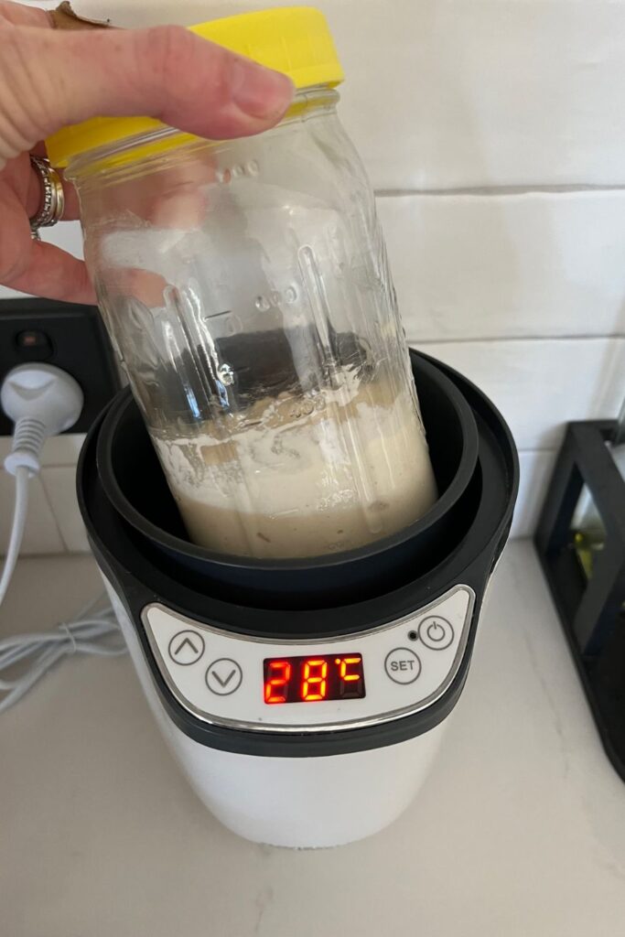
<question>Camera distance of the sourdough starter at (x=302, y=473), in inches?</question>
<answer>About 13.4in.</answer>
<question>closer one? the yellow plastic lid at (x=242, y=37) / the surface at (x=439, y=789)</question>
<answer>The yellow plastic lid at (x=242, y=37).</answer>
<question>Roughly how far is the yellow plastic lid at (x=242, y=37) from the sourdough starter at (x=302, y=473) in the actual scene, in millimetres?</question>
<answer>About 128mm.</answer>
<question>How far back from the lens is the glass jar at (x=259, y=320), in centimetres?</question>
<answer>About 34.9cm.</answer>
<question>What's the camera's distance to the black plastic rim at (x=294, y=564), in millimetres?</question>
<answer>About 319mm.</answer>
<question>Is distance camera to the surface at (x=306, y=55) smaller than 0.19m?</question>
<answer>No.</answer>
